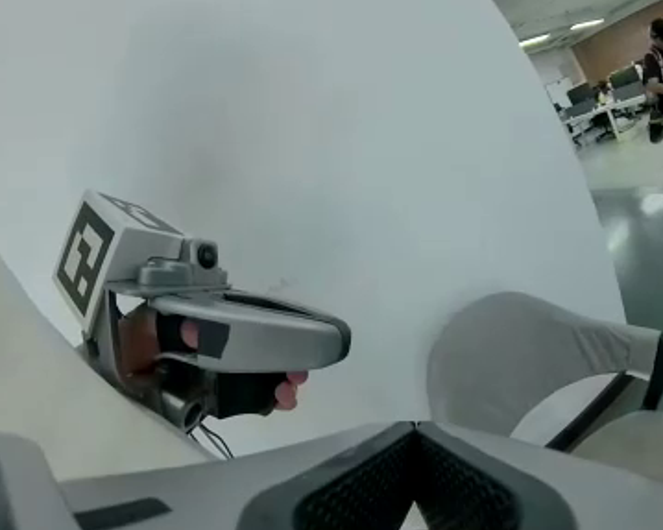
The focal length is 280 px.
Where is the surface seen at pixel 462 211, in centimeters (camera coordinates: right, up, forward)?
(27.5, 12.1, 55.3)

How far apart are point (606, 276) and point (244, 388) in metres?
0.926

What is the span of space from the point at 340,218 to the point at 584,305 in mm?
714

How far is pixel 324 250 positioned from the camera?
22.35 inches

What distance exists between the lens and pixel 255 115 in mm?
532

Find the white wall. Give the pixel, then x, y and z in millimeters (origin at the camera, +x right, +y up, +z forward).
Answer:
(294, 56), at (-96, 413, 516)

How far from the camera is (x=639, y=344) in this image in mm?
298

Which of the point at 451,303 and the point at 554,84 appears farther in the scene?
the point at 554,84

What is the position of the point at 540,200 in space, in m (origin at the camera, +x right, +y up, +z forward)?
(0.490, 0.171, 0.544)

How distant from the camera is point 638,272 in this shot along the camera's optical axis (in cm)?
91.6

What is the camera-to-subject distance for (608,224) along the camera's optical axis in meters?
1.436

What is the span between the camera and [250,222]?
56.0 centimetres

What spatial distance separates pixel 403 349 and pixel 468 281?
8.52 inches

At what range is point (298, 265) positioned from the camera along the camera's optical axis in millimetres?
571

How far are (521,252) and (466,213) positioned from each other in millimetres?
179

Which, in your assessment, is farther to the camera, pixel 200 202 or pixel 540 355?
pixel 200 202

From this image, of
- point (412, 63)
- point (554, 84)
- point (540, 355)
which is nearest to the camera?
point (540, 355)

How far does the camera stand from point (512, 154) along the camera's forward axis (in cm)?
53.3
